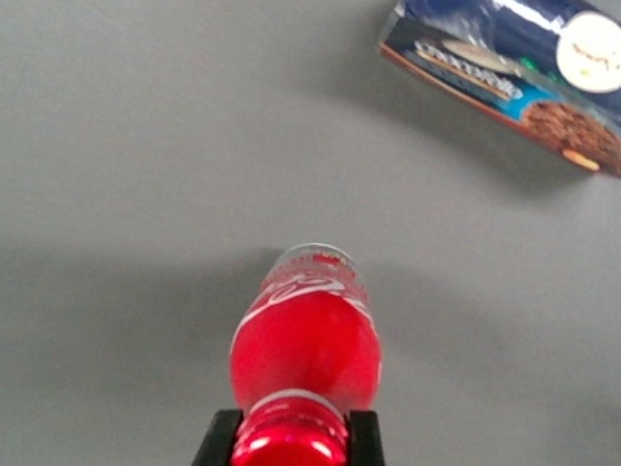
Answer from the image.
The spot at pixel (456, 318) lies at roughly 38 cm from the camera.
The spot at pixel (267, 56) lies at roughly 36 cm from the camera.
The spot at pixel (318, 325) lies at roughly 19 cm from the camera.
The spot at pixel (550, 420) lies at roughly 39 cm from the camera.
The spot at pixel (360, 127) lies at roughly 37 cm from the camera.
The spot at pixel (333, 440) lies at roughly 13 cm from the camera.
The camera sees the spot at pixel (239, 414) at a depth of 15 cm.
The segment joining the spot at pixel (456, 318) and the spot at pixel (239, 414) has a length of 26 cm.
